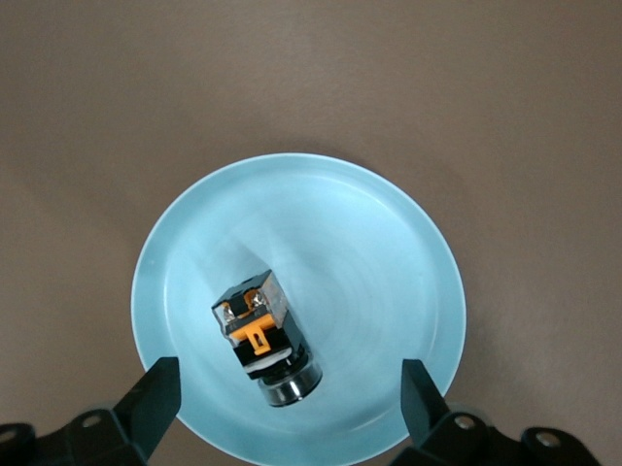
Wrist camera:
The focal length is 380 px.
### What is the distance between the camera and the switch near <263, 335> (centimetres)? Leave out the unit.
19.4

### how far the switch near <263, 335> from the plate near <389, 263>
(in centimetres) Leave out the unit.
8.0

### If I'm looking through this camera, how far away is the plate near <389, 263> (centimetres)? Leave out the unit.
21.4

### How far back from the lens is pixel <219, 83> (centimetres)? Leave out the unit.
20.7

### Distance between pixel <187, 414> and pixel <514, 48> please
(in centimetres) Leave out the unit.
27.6

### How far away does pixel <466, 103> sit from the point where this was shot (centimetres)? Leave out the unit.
20.1

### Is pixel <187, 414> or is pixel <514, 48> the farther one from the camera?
pixel <187, 414>

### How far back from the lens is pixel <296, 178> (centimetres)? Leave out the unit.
20.6

